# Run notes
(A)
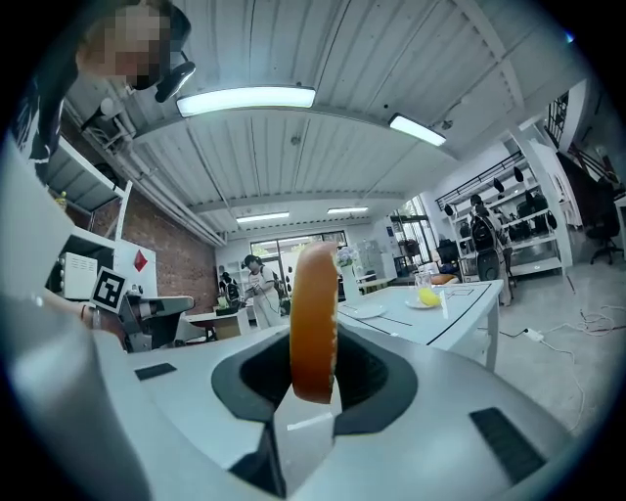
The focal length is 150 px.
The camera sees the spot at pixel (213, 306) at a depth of 11.1 ft.
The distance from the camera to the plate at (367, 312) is 2.0 ft.
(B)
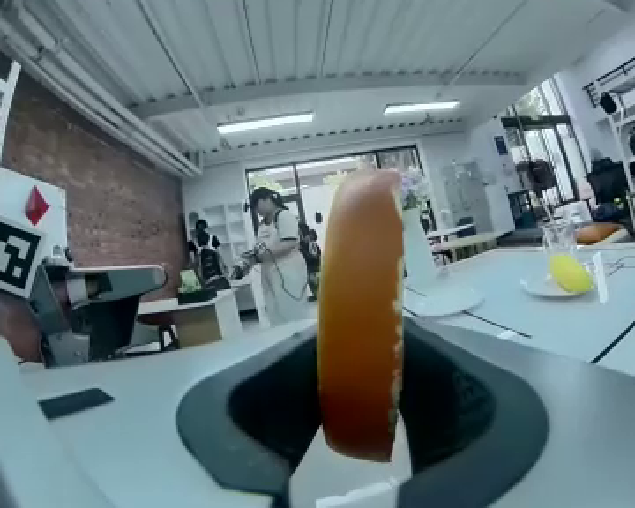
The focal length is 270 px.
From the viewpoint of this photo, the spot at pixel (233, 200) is 15.2 ft away.
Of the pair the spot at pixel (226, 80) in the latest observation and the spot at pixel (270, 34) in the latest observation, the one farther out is the spot at pixel (226, 80) in the latest observation.
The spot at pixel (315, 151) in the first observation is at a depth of 7.0 ft.
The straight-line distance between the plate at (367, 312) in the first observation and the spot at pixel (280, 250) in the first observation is 15.0 ft.
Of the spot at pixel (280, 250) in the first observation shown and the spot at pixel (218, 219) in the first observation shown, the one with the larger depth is the spot at pixel (280, 250) in the first observation shown.
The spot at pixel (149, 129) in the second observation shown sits 8.9 ft from the camera.
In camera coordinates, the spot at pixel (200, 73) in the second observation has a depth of 7.7 ft.
